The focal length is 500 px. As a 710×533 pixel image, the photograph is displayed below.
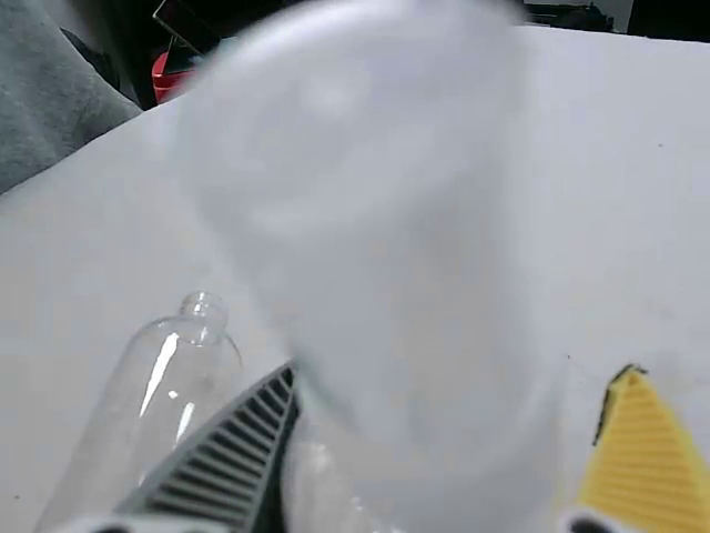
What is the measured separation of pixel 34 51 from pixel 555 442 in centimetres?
40.0

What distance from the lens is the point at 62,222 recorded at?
294 millimetres

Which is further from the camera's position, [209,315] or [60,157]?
[60,157]

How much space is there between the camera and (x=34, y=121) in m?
0.347

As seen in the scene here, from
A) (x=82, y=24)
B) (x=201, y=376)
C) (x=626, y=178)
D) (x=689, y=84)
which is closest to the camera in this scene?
(x=201, y=376)

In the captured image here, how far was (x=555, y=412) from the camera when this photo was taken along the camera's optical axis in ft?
0.546

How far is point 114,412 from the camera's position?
189 mm

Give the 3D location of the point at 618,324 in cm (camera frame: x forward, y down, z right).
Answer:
(19.4, 2.2, 10.1)

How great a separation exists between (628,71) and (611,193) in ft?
0.501

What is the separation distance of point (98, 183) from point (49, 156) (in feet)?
0.205

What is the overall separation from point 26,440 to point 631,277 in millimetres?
248

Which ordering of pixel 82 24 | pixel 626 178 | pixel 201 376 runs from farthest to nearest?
pixel 82 24
pixel 626 178
pixel 201 376

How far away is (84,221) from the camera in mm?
292

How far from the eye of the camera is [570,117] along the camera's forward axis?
312 millimetres

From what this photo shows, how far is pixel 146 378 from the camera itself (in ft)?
0.652

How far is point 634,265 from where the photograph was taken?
216mm

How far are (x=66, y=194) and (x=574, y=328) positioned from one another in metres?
0.303

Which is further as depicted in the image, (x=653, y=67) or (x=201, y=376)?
(x=653, y=67)

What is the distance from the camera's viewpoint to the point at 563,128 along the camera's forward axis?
30.2 cm

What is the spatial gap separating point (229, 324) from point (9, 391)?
0.304 feet

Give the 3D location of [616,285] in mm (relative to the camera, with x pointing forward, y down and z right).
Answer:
(209, 8, 108)

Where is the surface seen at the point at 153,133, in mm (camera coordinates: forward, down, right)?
(363, -96, -147)

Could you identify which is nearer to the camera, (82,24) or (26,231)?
(26,231)
